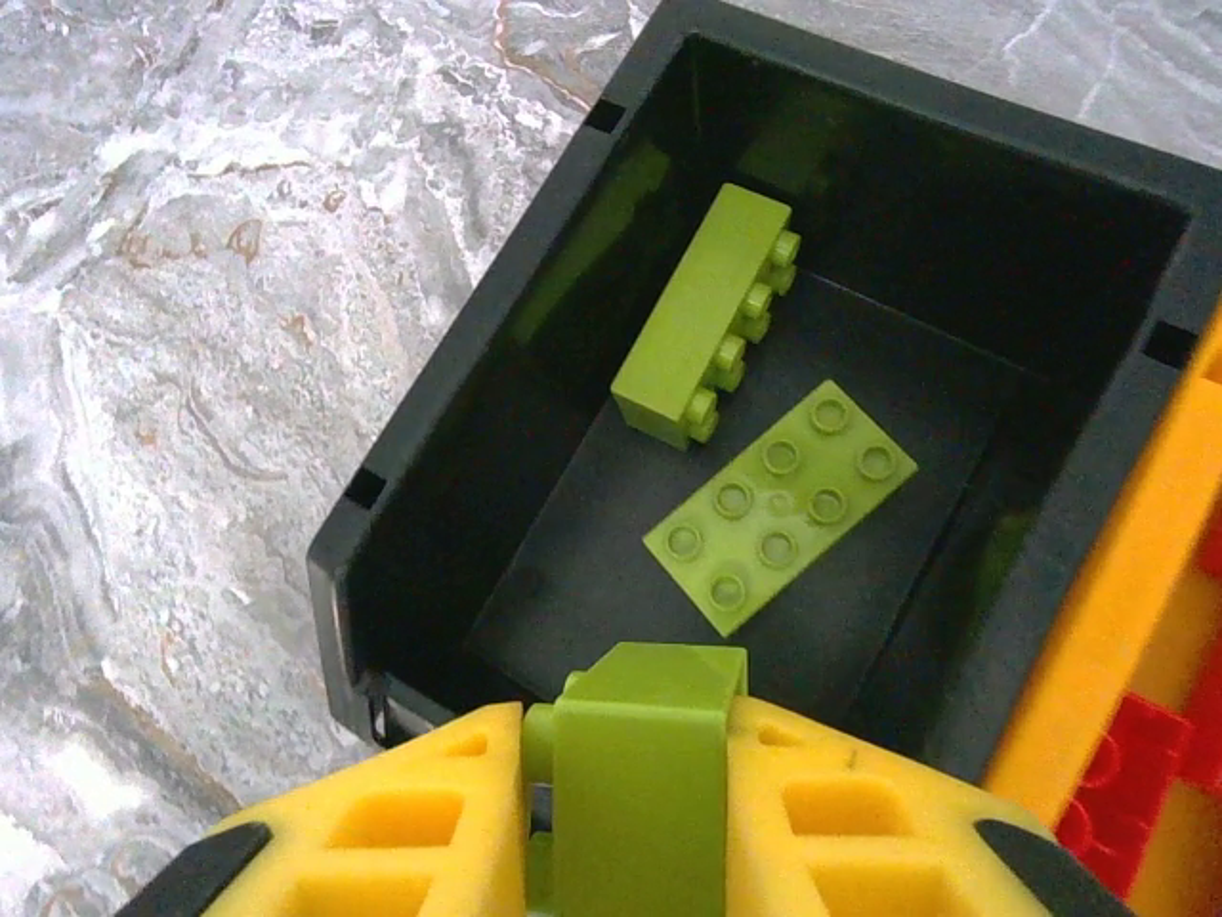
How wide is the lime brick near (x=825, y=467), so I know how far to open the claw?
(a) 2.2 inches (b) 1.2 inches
(b)
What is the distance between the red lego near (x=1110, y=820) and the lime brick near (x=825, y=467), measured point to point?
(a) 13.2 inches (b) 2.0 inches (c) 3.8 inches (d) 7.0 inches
(c)
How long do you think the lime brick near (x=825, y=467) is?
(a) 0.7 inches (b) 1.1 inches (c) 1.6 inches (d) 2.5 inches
(d)
